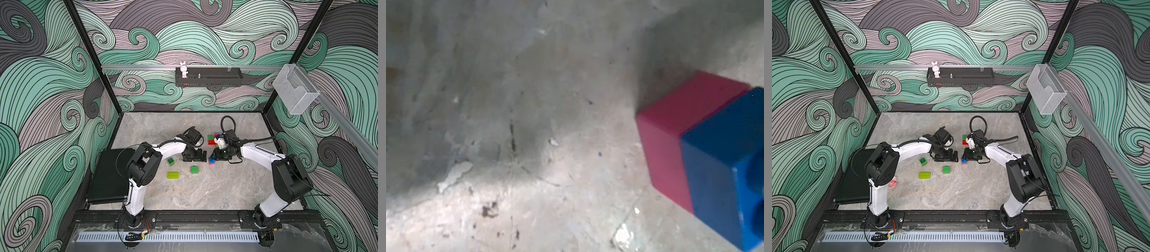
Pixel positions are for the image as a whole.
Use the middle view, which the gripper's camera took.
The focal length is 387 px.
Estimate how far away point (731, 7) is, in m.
0.137
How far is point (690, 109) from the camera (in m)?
0.127
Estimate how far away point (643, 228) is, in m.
0.150
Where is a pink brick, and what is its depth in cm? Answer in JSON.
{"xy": [676, 127], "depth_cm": 12.2}
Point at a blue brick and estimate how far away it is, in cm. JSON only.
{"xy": [736, 157], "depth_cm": 10.7}
